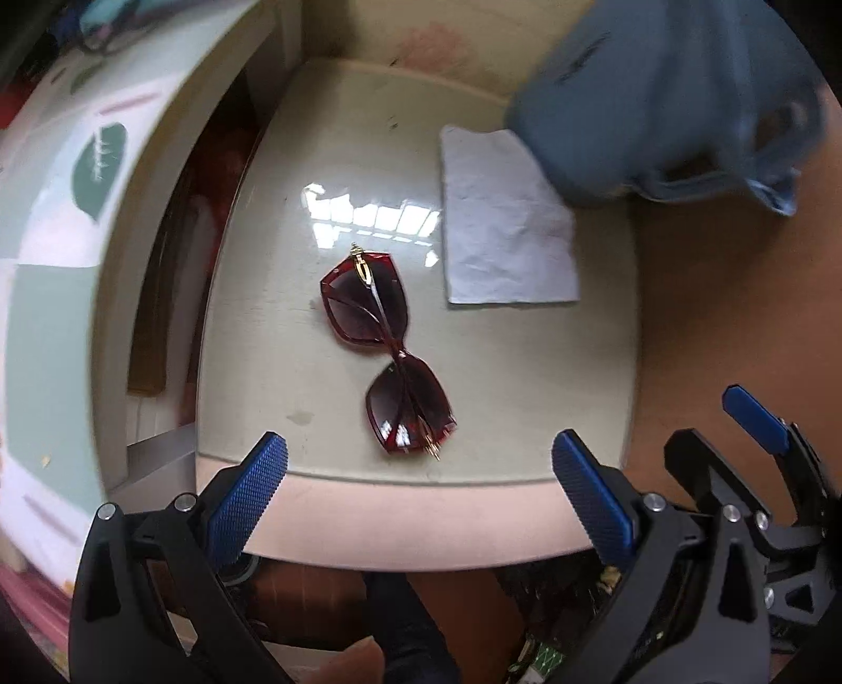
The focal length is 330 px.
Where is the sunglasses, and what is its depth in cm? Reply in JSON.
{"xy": [419, 396], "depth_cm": 21.7}
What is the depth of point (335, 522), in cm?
22.4
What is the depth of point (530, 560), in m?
0.263
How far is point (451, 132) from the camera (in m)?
0.250
